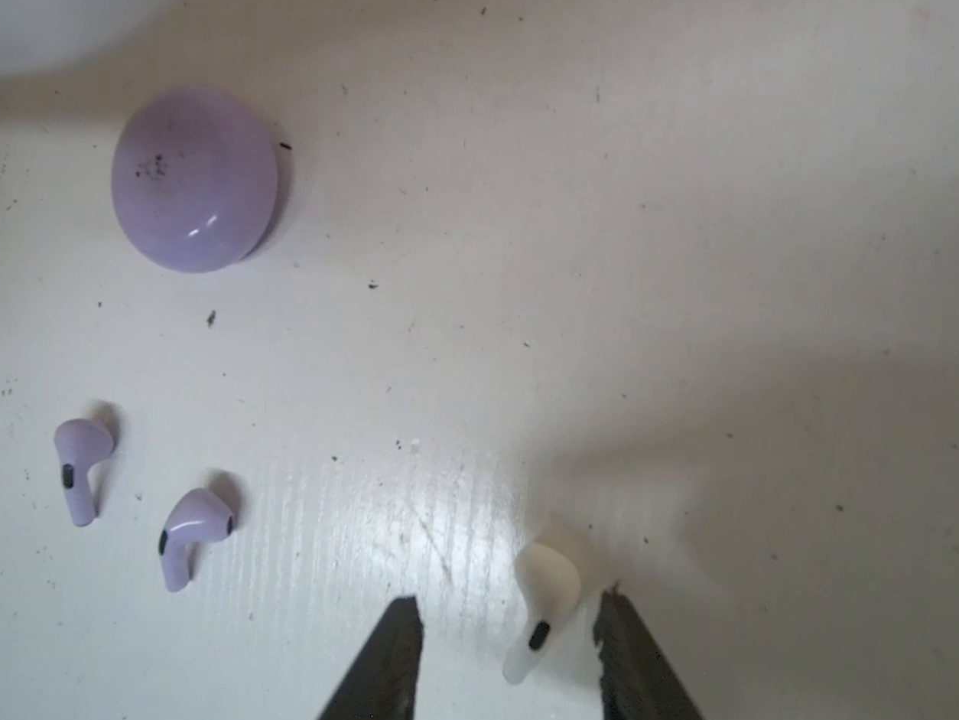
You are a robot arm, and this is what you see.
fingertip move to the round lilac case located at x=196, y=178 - 7.9 cm left / 6.1 cm up / 7.4 cm forward
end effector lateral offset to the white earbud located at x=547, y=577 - 1.1 cm right
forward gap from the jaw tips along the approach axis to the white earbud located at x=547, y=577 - 2.6 cm
